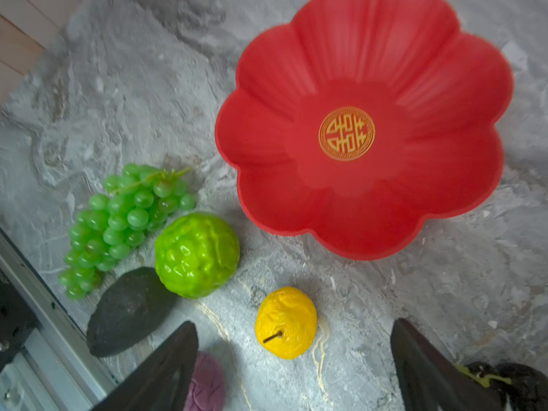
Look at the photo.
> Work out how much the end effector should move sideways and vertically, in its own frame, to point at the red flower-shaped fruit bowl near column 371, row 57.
8.9 cm right, 10.7 cm up
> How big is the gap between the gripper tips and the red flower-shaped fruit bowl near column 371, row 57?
26.6 cm
